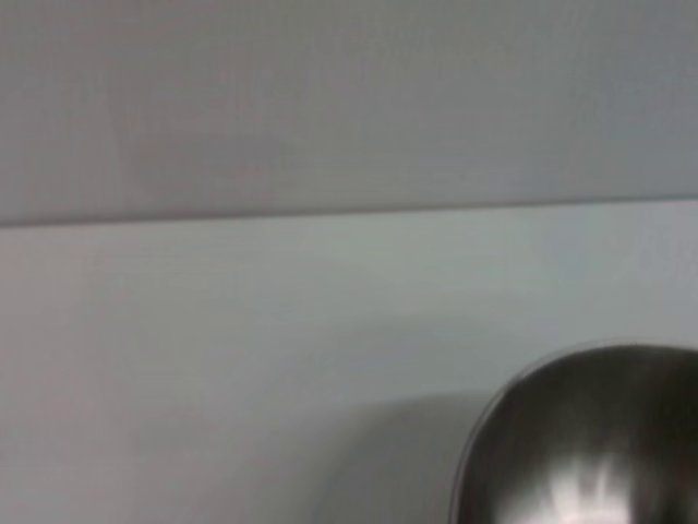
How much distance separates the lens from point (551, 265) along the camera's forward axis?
47.4cm

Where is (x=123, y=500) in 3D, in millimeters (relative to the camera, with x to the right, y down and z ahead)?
(-110, 120, 340)

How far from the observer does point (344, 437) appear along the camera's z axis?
37.3 centimetres

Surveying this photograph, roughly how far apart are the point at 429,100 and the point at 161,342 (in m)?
0.232

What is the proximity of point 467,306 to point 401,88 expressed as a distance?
149 mm

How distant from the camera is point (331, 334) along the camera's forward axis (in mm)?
420

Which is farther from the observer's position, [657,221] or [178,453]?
[657,221]

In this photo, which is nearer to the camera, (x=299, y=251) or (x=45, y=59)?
(x=45, y=59)

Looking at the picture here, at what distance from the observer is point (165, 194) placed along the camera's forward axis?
18.78 inches

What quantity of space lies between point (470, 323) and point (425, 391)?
0.205 ft

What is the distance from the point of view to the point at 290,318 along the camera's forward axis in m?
0.426

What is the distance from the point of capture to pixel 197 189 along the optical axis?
0.476 m

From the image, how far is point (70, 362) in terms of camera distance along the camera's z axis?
15.42 inches

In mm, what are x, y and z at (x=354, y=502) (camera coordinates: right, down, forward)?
(7, 124, 348)

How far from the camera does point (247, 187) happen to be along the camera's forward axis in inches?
18.93

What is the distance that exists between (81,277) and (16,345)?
5.9 cm

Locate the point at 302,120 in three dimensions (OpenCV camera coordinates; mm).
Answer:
(-26, -96, 443)

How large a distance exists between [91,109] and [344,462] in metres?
0.264

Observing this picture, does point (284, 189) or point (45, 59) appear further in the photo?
point (284, 189)

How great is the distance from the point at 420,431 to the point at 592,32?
0.878 feet

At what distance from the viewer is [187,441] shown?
1.194 feet
